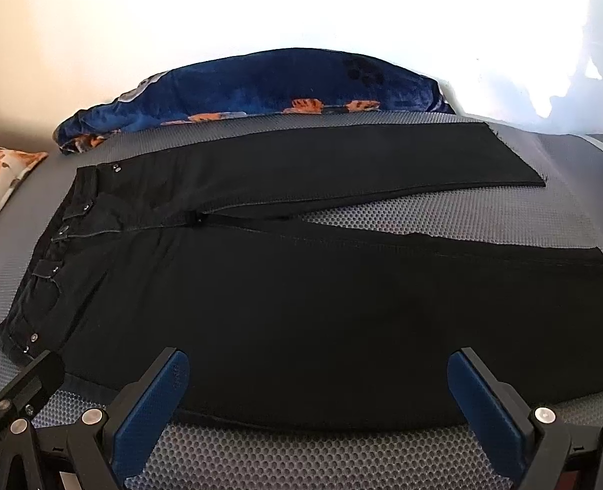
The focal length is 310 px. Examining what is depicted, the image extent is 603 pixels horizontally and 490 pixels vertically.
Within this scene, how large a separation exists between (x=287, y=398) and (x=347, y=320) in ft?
0.266

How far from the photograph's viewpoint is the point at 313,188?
369mm

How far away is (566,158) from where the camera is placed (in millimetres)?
474

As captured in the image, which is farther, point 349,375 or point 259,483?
point 349,375

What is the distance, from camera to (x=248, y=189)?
0.367 m

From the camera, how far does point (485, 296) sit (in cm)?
25.8

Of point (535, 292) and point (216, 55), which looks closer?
point (535, 292)

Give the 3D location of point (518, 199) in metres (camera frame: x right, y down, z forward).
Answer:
(0.309, -0.070, 0.363)

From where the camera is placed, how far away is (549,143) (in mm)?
504

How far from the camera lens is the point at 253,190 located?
14.38 inches

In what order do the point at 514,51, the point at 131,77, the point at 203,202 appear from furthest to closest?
the point at 131,77
the point at 514,51
the point at 203,202

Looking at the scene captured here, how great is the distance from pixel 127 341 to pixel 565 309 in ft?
1.448

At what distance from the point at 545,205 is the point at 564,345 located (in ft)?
0.782

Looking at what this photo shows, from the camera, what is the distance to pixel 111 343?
23.7 centimetres

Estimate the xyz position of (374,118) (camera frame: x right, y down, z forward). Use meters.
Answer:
(0.125, -0.222, 0.500)

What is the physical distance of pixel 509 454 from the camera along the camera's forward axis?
54 millimetres

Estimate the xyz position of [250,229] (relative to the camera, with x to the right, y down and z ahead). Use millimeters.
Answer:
(-52, -16, 318)

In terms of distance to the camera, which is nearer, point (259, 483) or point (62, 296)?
point (259, 483)

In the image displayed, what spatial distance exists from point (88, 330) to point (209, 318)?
13.2 centimetres

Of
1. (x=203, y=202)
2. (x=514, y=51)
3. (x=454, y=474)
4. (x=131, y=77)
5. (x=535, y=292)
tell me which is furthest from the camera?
(x=131, y=77)

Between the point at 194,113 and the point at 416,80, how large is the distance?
0.405 m

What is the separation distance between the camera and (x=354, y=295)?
0.264 metres

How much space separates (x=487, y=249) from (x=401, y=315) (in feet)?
0.457
